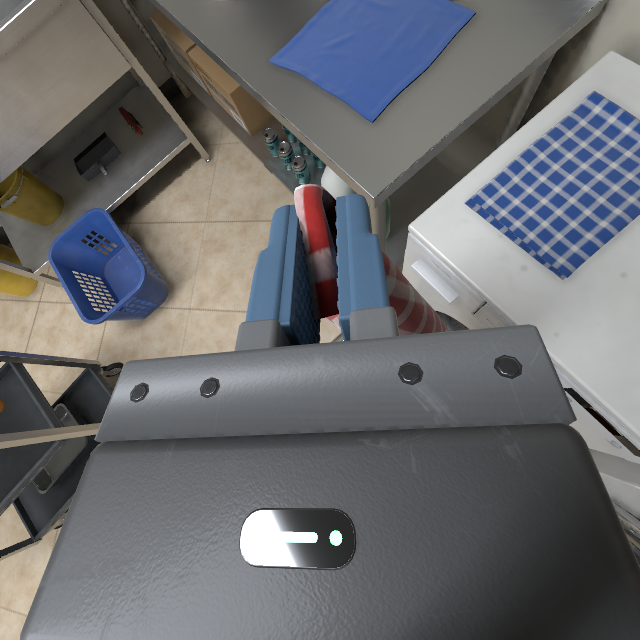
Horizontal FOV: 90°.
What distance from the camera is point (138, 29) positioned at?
1703 millimetres

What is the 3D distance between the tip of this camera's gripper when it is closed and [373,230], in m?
0.78

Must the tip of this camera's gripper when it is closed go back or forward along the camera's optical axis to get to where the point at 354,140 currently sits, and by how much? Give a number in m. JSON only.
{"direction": "forward", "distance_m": 0.538}

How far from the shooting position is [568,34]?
25.03 inches

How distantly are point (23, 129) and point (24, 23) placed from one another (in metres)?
0.36

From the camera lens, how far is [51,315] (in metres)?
1.87

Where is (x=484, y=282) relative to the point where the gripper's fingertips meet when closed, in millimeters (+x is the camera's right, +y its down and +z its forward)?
(309, -39, 472)

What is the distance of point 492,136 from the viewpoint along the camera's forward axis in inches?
42.83

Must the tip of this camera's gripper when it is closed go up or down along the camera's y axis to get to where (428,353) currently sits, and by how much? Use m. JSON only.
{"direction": "down", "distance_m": 0.039}

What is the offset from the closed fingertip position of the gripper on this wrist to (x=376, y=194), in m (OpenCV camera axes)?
(0.109, -0.217, 0.501)

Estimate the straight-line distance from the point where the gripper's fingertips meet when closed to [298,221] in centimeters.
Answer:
2.2

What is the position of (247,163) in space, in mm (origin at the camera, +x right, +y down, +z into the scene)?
(-418, -903, 1825)

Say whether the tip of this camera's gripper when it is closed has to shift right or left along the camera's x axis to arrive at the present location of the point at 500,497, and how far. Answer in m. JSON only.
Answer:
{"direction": "right", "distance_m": 0.024}

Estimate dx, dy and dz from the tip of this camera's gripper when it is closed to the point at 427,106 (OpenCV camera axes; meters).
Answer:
(0.217, -0.405, 0.520)

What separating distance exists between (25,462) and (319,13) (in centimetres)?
167.7

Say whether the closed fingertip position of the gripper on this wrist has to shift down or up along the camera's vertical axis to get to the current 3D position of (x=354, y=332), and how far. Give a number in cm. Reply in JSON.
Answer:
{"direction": "down", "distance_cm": 3.6}

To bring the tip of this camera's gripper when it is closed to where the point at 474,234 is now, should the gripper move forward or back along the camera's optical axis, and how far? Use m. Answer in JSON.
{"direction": "forward", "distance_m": 0.495}

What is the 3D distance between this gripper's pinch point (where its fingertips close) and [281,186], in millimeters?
1778

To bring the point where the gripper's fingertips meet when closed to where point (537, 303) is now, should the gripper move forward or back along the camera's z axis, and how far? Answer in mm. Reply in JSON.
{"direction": "forward", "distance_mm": 446}

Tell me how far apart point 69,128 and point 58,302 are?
101.1cm
